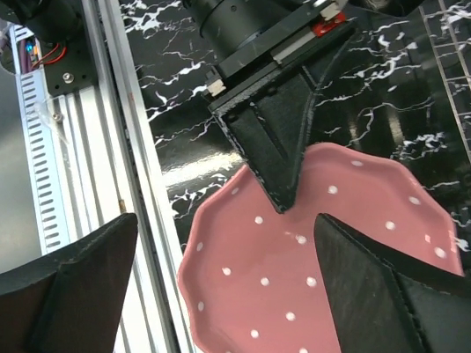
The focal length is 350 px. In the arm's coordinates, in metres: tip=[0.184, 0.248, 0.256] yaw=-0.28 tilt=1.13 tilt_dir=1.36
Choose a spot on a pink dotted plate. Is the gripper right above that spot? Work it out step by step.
Pink dotted plate: at (252, 283)
Spot straight below the gripper: (250, 242)
Offset right in the picture ≈ 0.001 m
Offset up in the picture ≈ -0.031 m
Picture right, in the arm's axes = (cos(yaw), sin(yaw)) = (cos(-0.28), sin(-0.28)) = (0.961, -0.276)
Picture up, in the arm's axes = (-sin(yaw), cos(yaw)) = (0.276, 0.961)
Move = offset right × picture right + offset up × picture up = 0.001 × (0.961, -0.276) + (-0.031) × (0.276, 0.961) = (-0.008, -0.030) m
New position = tip + move = (0.184, 0.248) + (-0.008, -0.030) = (0.176, 0.218) m
Distance to move = √((-0.008)² + (-0.030)²) = 0.031 m
Lined up (within 0.02 m)? 0.031 ≥ 0.02, so no
